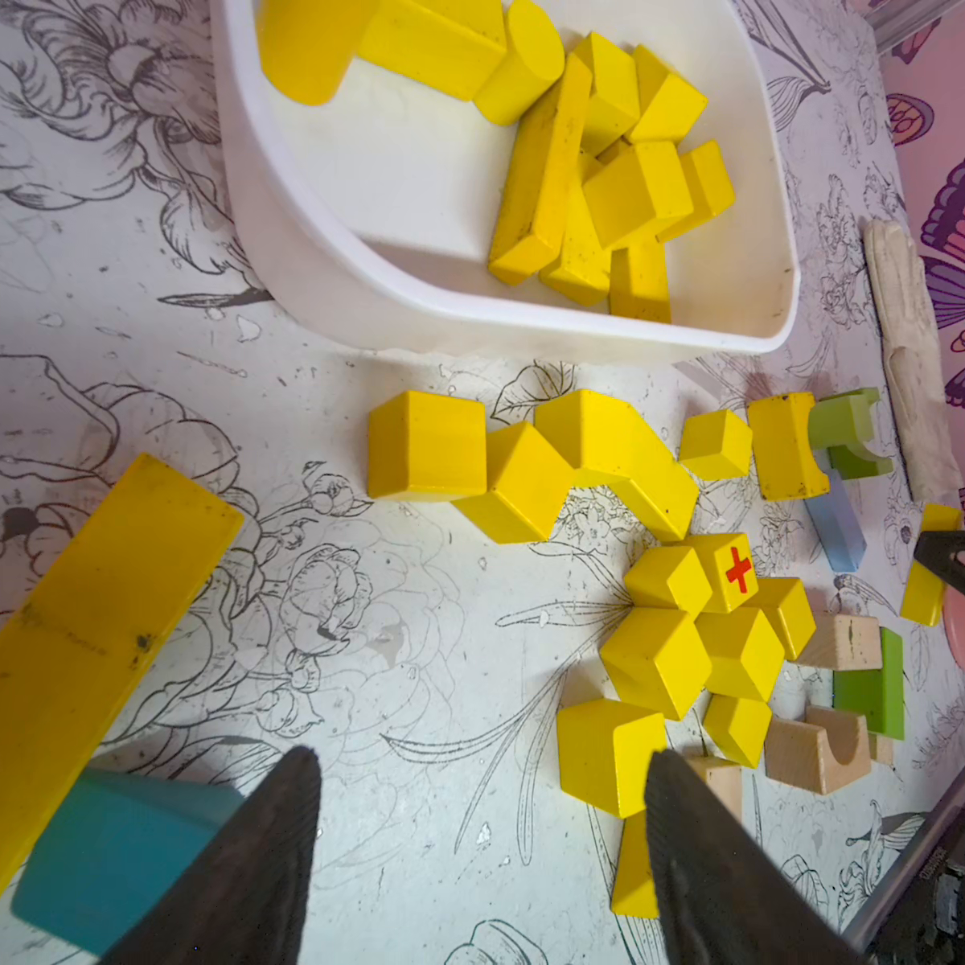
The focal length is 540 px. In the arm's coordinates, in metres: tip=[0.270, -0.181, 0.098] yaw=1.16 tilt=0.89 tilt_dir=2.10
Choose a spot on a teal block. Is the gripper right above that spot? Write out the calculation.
Teal block: at (120, 844)
Where the gripper would land: (316, 702)
Gap right in the image ≈ -0.048 m
Gap up in the image ≈ -0.022 m
Image right, in the arm's axes = (cos(yaw), sin(yaw)) = (cos(1.16), sin(1.16)) = (0.399, 0.917)
Image up, in the arm's axes = (-sin(yaw), cos(yaw)) = (-0.917, 0.399)
Move = gap right × image right + gap up × image up = -0.048 × (0.399, 0.917) + (-0.022) × (-0.917, 0.399) = (0.001, -0.053) m
Target = tip + move = (0.270, -0.181) + (0.001, -0.053) = (0.271, -0.234) m
Length of the move = √(0.001² + (-0.053)²) = 0.053 m
Lined up (within 0.02 m)? 0.053 ≥ 0.02, so no
